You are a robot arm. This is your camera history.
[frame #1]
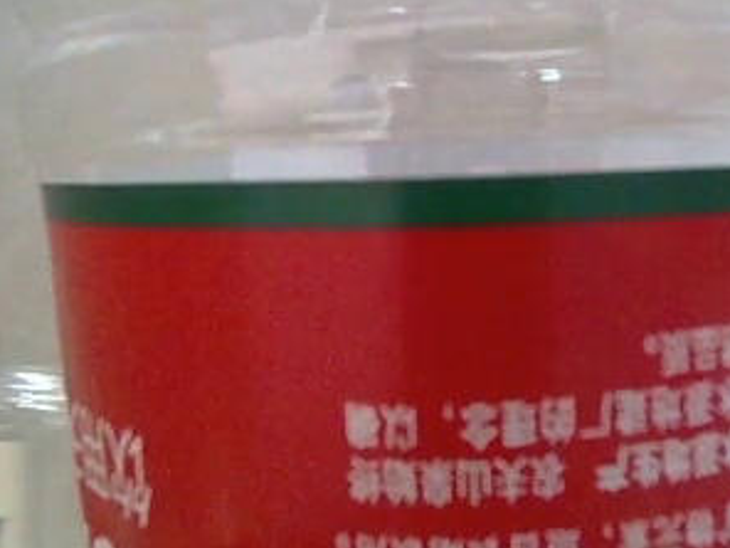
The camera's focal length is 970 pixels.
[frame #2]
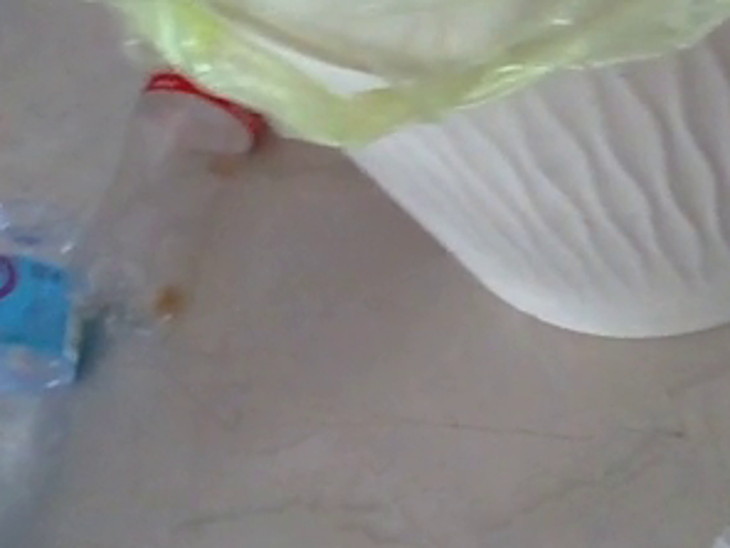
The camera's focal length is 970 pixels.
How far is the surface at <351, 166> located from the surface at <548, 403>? 6.9 inches
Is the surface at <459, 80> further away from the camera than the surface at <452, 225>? No
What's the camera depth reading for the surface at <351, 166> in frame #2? 19.9 inches
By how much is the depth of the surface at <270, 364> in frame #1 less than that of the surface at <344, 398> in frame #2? 15.5 inches
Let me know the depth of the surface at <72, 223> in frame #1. 2.4 inches
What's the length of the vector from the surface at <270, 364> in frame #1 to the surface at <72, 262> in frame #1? 0.7 inches
